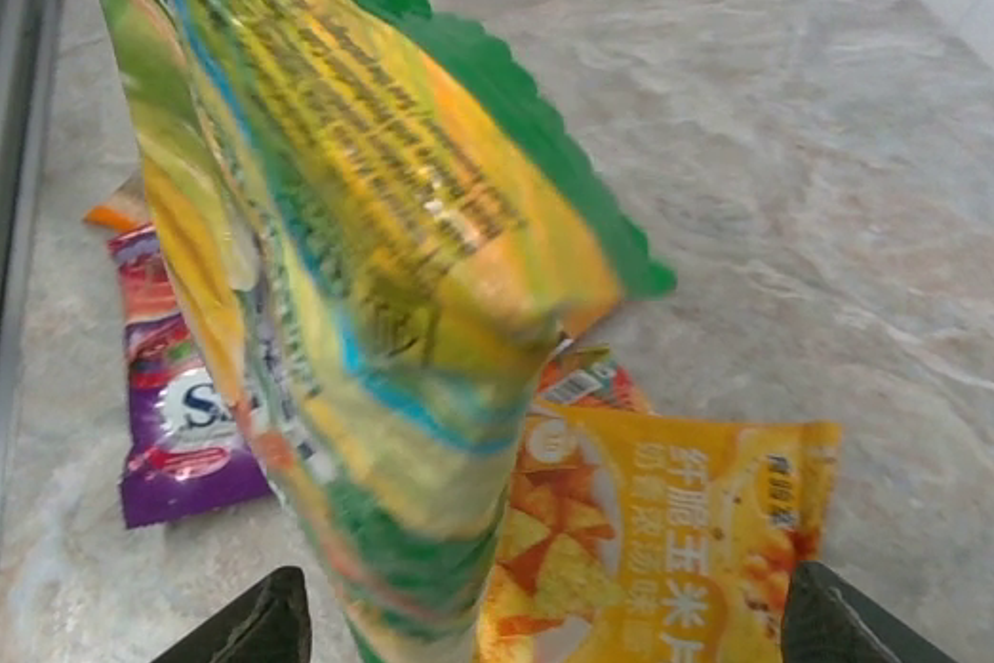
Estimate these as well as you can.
Moving sideways, through which edge could the purple packet near (185, 427) leave the frame after the shorter trip: left or right?
[a] left
[b] right
[a] left

If the gripper must move toward the purple packet near (185, 427), should it shift right or left in this view?
[a] right
[b] left
[b] left

Should a person facing the camera turn left to look at the yellow-orange packet near (678, 582)?
[a] no
[b] yes
[b] yes

